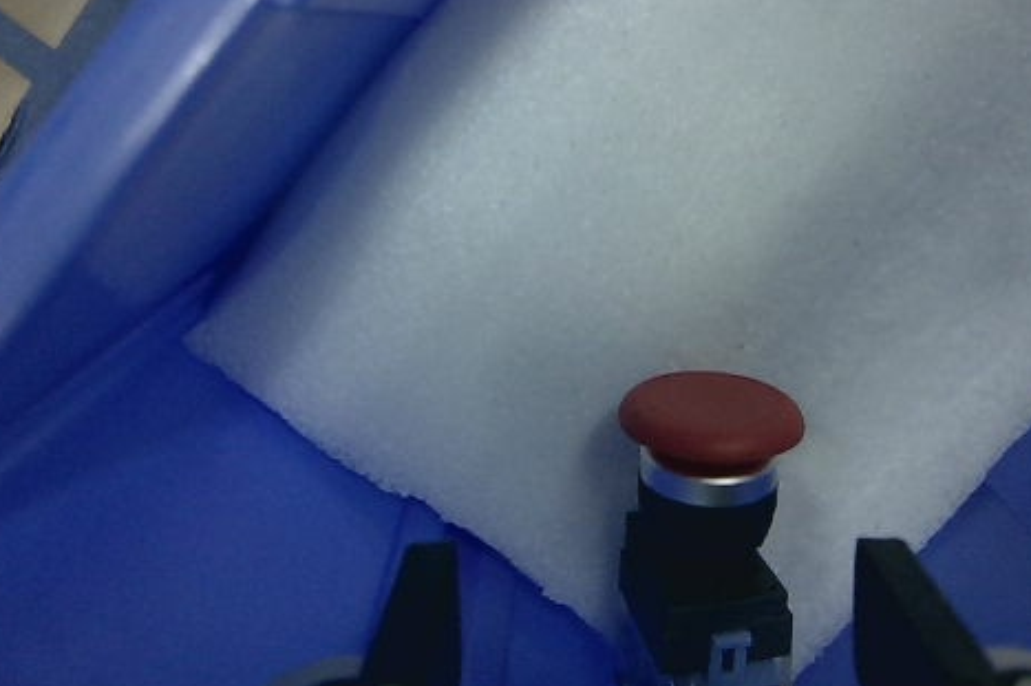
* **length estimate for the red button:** 0.037 metres
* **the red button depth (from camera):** 0.208 metres
